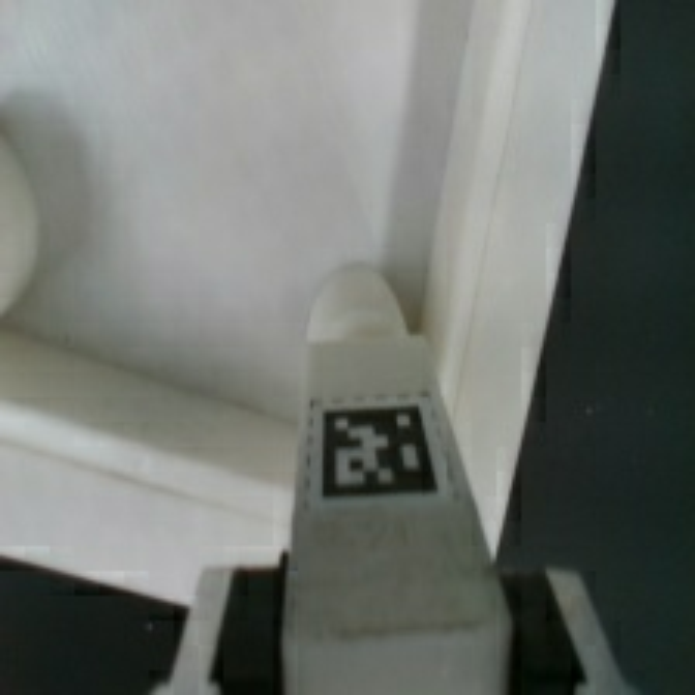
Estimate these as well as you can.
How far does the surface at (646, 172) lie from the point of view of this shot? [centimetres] 16.0 cm
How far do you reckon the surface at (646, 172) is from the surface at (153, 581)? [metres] 0.170 m
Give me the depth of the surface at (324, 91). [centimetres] 14.5 cm
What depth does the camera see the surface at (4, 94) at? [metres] 0.138 m
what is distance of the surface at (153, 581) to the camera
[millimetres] 144 mm
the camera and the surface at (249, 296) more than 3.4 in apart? yes
